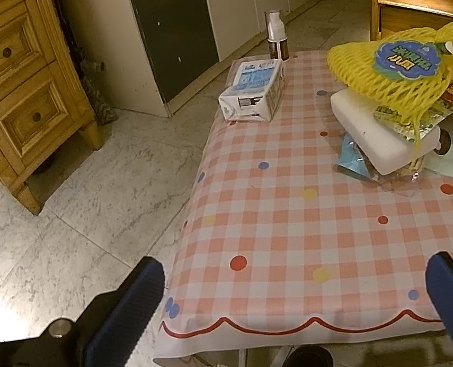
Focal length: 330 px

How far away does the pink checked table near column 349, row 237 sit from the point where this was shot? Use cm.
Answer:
Approx. 26.6 cm
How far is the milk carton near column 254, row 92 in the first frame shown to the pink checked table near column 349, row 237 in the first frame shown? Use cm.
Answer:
Approx. 22.2 cm
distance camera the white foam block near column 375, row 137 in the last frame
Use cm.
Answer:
Approx. 26.6 cm
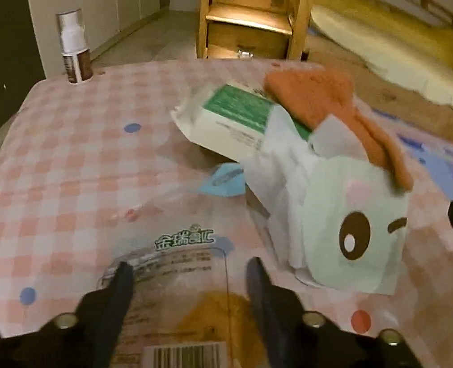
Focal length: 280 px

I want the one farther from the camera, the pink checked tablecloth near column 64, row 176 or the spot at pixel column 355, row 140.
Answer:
The pink checked tablecloth near column 64, row 176
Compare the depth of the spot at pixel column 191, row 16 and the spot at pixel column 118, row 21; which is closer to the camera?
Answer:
The spot at pixel column 118, row 21
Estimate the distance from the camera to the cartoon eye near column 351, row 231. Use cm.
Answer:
Approx. 14.9 cm
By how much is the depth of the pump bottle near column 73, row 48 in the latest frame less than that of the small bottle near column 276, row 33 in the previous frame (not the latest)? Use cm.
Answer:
24.4 cm
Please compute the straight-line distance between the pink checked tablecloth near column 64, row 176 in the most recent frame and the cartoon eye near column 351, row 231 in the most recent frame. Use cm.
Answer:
Approx. 20.2 cm
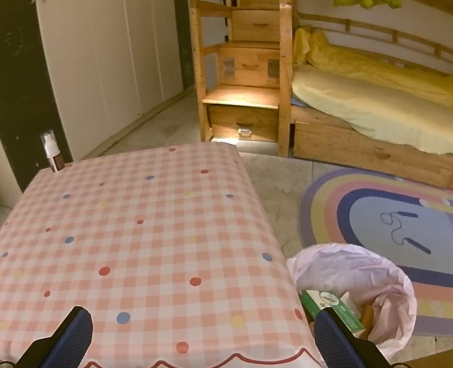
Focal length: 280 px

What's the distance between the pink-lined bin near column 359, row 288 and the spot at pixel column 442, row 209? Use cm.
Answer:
Approx. 96.1 cm
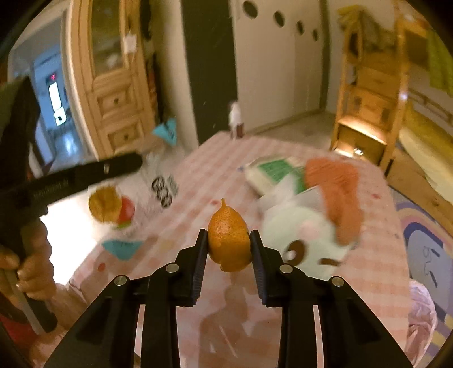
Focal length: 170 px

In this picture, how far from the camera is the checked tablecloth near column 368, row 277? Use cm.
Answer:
Approx. 14.0 cm
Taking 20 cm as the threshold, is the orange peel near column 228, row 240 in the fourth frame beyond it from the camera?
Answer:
No
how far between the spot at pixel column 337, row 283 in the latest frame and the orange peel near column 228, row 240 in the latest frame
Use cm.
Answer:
Approx. 6.9 cm
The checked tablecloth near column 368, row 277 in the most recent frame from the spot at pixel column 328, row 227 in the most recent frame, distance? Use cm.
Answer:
Approx. 9.5 cm
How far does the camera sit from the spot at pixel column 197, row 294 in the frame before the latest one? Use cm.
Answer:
Approx. 28.5 cm
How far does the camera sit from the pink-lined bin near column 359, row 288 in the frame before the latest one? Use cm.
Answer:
Approx. 55.4 cm
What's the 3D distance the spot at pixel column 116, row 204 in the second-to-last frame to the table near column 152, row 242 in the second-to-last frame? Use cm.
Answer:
Approx. 12.0 cm
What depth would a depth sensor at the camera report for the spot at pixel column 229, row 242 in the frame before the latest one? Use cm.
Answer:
Approx. 35.4 cm
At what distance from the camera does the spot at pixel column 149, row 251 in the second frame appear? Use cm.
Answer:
Approx. 15.2 cm
